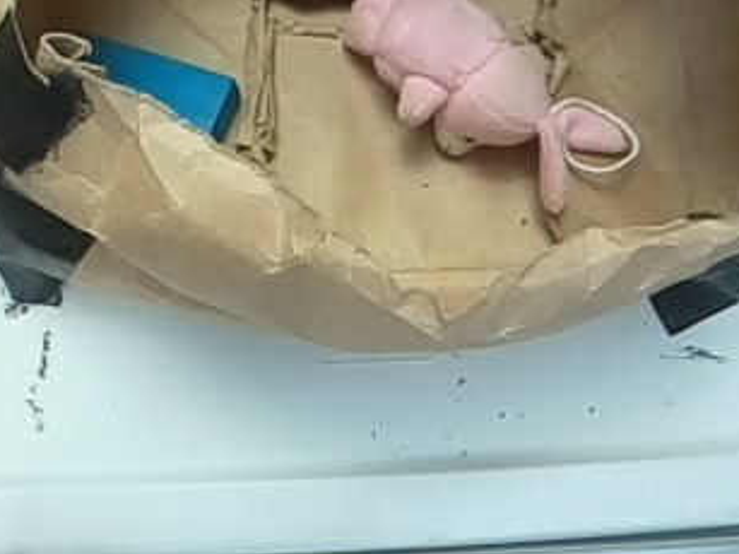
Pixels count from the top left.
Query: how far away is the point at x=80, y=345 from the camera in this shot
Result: 27.8 cm
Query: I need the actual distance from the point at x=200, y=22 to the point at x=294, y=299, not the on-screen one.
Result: 16.4 cm
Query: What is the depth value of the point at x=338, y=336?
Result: 18.0 cm
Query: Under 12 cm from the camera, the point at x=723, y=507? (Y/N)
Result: N
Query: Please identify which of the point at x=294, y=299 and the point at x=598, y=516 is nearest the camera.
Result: the point at x=294, y=299
